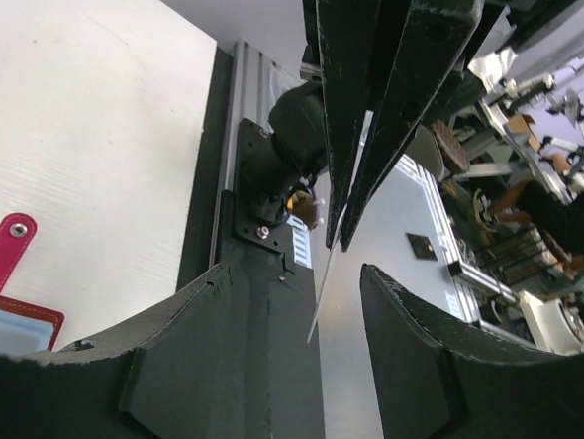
The point at (85, 62) — depth? Use mm. Leave out the unit. Answer: 405
What distance is the point at (48, 68) from the camera at? Use mm. Leave out the unit. Answer: 370
i need the depth for the point at (22, 159)
Use mm. Leave out the unit. Answer: 309
how far away is the point at (177, 225) from the camera in this shot
Use mm. Leave out the unit. Answer: 380
